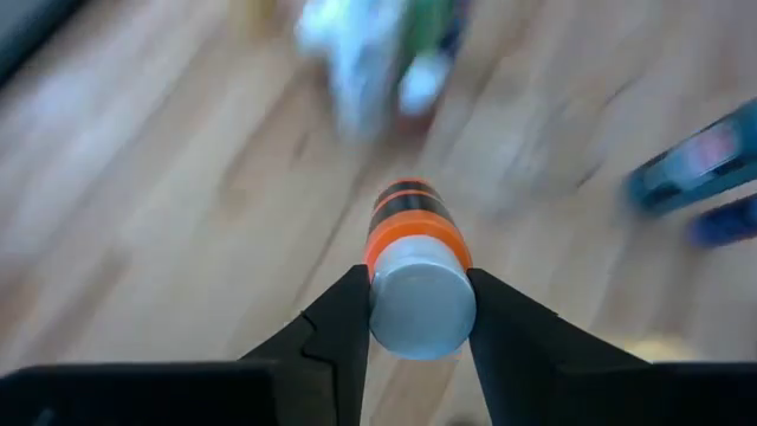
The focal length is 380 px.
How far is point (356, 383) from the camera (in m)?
0.081
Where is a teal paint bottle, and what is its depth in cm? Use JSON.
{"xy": [707, 165], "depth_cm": 27.4}
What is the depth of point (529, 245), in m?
0.344
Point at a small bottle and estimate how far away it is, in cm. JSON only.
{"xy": [724, 226], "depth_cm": 31.9}
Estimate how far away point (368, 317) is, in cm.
9.3
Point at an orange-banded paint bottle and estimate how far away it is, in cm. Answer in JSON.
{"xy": [416, 249], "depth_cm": 10.0}
